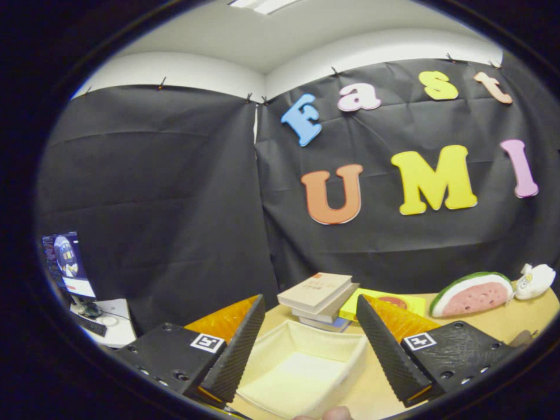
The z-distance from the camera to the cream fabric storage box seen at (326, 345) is 12 inches.
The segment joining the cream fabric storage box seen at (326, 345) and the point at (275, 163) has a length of 42 inches.
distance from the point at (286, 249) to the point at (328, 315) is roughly 25 inches
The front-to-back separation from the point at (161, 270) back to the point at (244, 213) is 12 inches.
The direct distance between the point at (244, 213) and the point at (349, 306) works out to 31 inches.
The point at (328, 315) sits 18 inches from the camera.
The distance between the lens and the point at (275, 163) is 44 inches.
